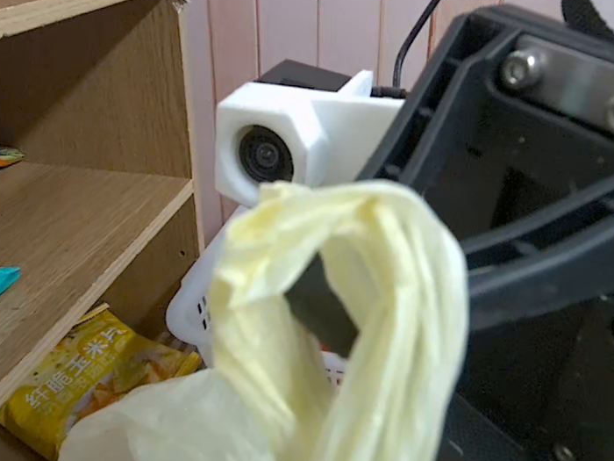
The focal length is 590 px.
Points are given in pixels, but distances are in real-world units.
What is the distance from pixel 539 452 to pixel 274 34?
567 mm

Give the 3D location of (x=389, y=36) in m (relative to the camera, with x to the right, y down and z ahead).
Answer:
(0.086, -0.190, 0.618)

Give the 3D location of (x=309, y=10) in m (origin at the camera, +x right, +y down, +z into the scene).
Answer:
(0.002, -0.218, 0.626)

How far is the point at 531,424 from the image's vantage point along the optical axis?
0.150m

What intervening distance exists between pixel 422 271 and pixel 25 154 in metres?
0.509

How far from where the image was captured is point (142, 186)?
0.470m

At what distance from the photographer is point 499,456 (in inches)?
5.87

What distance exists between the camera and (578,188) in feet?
0.358

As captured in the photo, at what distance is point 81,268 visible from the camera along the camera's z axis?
0.369 meters

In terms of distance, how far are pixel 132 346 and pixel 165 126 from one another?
6.86 inches

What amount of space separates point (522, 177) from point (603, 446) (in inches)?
2.41

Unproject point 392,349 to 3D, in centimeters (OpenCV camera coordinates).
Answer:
(1.0, 1.3, 7.1)

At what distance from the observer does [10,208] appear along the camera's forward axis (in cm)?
43.6

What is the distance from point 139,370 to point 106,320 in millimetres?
74

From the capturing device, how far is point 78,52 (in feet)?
1.498

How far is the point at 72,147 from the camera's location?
496 millimetres

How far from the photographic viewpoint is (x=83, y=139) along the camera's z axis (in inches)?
19.29

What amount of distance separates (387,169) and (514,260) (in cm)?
2.8
